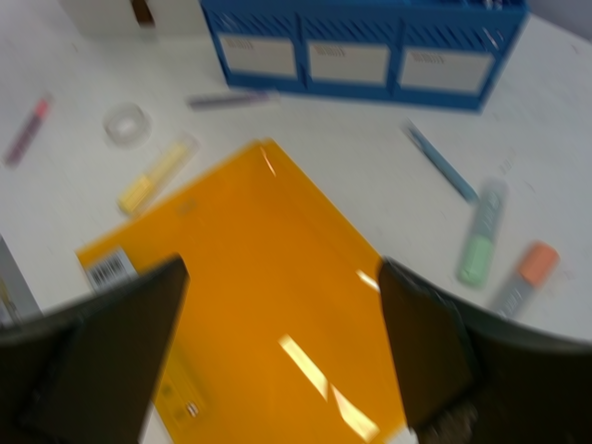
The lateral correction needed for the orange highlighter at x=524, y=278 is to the right.
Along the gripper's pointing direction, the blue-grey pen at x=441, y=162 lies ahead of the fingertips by 0.223 m.
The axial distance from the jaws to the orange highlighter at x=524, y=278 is 0.089 m.
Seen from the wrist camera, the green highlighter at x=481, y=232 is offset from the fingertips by 0.184 m to the right.
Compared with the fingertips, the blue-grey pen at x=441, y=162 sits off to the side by 0.163 m to the right.
